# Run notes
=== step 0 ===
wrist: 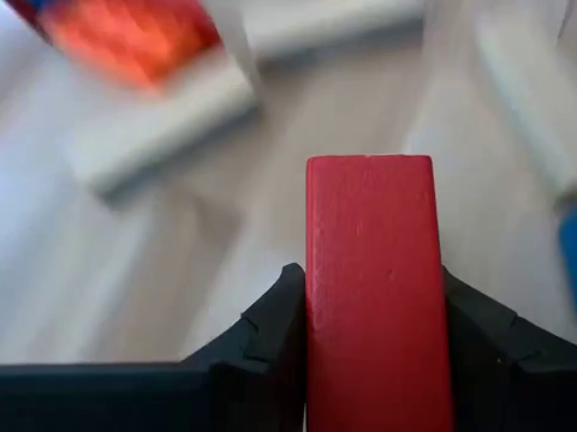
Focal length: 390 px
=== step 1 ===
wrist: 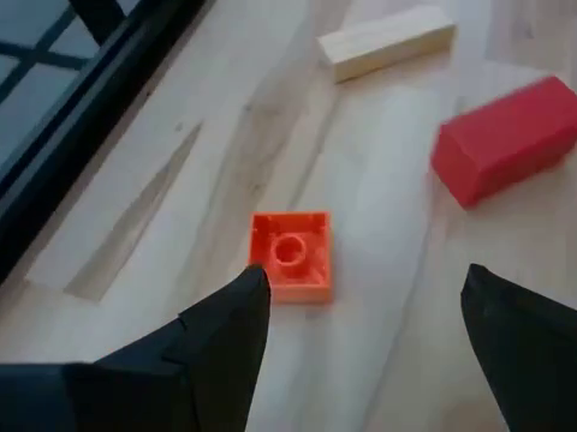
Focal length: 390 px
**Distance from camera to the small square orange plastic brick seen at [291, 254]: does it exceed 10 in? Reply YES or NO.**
NO

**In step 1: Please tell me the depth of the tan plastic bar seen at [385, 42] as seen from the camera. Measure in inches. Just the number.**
8.2

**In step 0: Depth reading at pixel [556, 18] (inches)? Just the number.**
6.2

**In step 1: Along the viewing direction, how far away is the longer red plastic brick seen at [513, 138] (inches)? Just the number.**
6.0

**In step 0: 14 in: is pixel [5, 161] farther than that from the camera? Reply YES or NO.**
NO

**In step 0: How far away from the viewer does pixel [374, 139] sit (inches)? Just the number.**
6.1

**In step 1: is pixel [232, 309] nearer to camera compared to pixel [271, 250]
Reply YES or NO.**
YES

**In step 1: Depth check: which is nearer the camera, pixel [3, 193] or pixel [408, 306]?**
pixel [408, 306]

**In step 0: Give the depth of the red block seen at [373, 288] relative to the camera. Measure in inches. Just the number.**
3.1

